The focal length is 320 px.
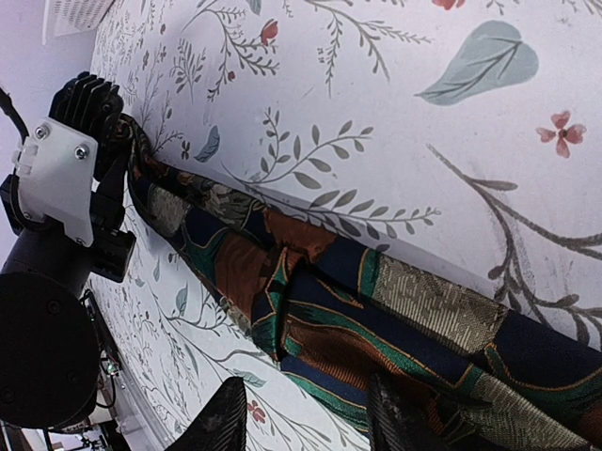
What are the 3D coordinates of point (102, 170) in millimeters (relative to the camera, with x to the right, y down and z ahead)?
(-148, -39, 204)

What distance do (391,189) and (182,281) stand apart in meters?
0.16

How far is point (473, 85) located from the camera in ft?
0.23

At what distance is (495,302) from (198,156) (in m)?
0.15

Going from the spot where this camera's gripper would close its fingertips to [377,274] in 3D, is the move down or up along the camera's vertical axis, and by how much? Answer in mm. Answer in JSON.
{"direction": "up", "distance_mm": 38}

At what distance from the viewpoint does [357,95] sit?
9.4cm

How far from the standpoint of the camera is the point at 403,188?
3.43 inches

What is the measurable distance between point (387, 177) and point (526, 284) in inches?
1.92

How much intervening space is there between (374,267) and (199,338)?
144 mm

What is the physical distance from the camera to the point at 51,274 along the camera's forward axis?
0.14m

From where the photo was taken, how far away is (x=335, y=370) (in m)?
0.10

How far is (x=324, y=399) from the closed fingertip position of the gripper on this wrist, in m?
0.01

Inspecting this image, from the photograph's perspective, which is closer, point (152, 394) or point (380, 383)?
point (380, 383)

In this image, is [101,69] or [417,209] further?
[101,69]

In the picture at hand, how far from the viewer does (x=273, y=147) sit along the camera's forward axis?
0.12 meters

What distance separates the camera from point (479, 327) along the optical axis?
68mm

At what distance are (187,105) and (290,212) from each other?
0.11m

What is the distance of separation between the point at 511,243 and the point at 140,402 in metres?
0.49

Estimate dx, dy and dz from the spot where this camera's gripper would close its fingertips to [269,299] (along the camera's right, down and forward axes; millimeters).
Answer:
(-13, -27, 13)

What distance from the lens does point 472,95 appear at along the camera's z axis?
70mm

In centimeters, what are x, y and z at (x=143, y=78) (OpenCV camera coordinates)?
(-13.6, -12.4, 23.2)

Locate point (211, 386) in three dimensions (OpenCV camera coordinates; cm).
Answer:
(-6.0, 10.8, 18.7)

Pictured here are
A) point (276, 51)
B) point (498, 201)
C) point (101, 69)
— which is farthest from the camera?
point (101, 69)

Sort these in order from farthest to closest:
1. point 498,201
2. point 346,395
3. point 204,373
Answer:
point 204,373 > point 346,395 > point 498,201

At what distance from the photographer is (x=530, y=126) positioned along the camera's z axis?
6.1 cm

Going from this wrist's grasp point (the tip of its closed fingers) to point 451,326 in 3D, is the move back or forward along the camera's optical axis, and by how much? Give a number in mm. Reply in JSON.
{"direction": "back", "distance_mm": 20}

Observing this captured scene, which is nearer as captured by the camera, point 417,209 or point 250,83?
point 417,209
